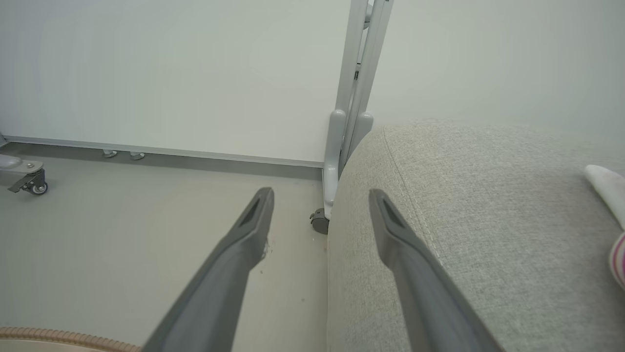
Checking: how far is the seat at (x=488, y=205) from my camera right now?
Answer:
17.7 centimeters
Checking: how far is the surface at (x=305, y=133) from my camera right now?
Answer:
62.6 centimeters
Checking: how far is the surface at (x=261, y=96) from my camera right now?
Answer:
56.9 centimeters
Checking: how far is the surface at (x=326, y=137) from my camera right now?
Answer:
63.3 centimeters
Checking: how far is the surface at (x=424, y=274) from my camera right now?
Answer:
6.9 centimeters
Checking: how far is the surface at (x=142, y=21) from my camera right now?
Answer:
47.6 centimeters
